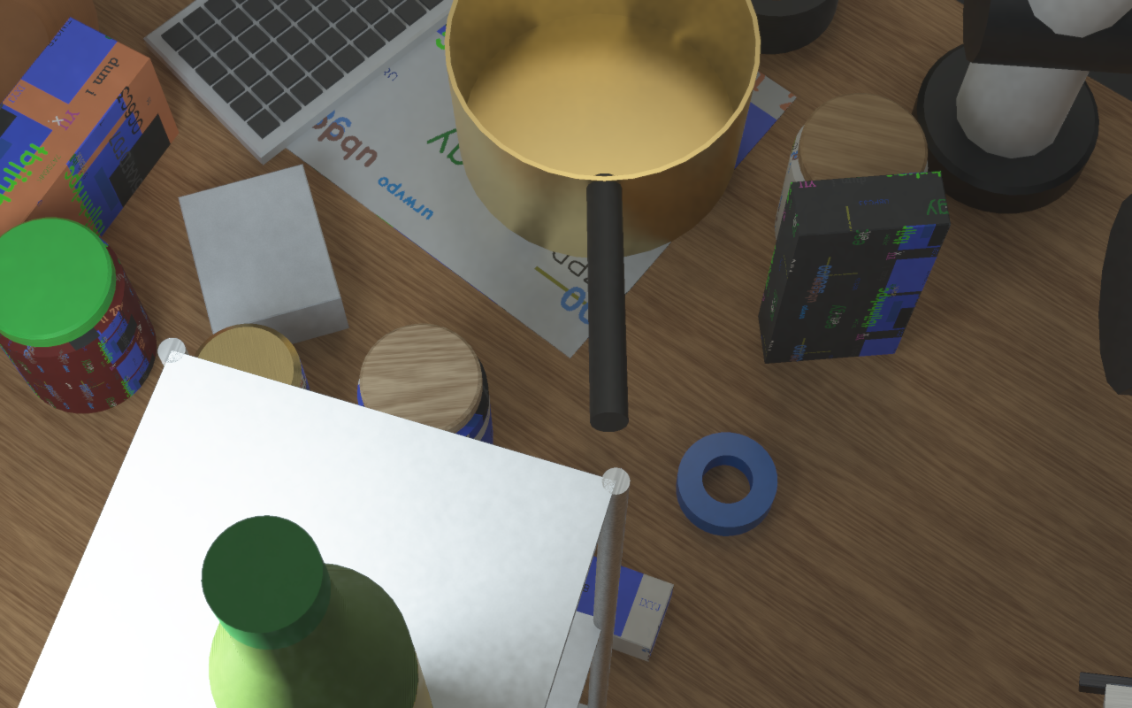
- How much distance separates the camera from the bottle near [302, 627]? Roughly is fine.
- 45 cm
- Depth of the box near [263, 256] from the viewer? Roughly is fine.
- 116 cm
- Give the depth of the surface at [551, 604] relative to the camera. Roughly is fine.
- 68 cm
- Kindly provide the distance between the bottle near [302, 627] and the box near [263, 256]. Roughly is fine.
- 73 cm
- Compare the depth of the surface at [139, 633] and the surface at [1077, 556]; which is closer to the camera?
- The surface at [139, 633]
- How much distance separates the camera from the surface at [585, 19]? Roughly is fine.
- 128 cm
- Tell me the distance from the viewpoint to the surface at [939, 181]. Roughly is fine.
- 102 cm
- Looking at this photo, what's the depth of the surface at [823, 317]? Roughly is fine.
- 112 cm
